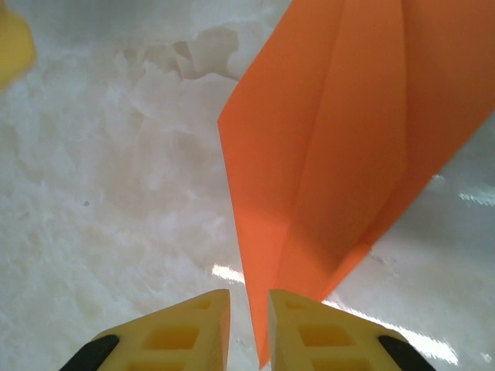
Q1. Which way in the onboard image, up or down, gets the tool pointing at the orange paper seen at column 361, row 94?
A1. Up

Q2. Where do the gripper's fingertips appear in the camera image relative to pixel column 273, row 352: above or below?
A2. Above

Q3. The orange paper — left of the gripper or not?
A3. No

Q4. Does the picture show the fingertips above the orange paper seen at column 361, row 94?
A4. No

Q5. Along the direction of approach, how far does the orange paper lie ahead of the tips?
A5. 70 millimetres

